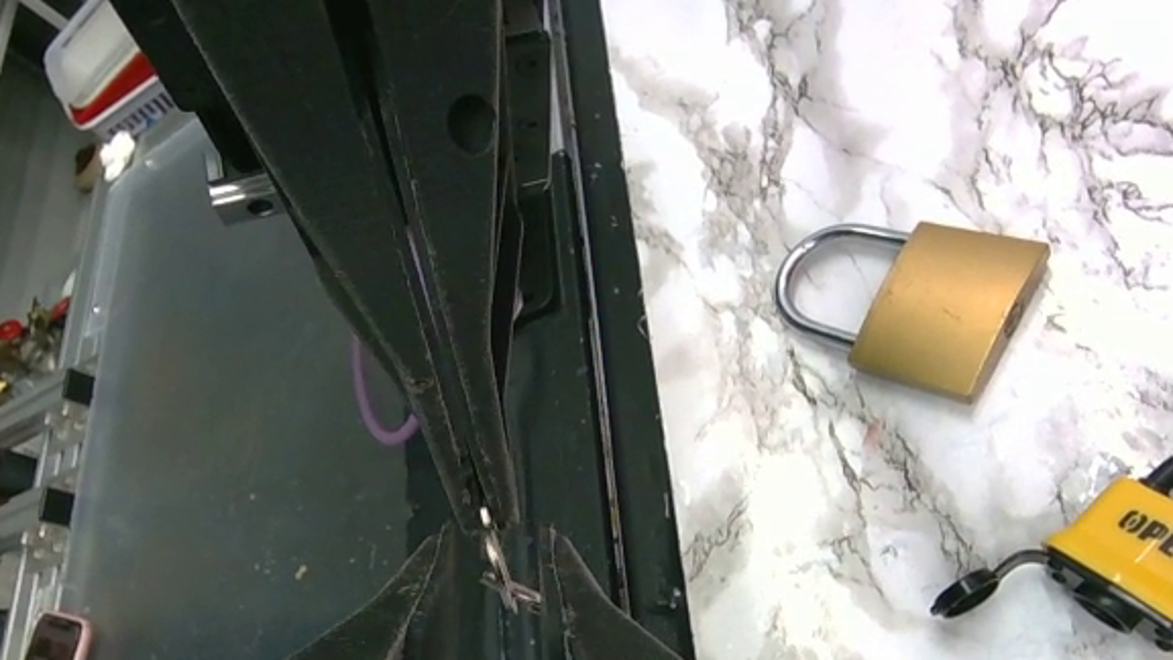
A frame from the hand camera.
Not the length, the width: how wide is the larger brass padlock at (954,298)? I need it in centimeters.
Just about 6.6 centimeters.
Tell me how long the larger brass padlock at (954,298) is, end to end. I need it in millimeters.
Estimated 104 millimeters.
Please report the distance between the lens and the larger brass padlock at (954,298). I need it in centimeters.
About 30.5 centimeters.
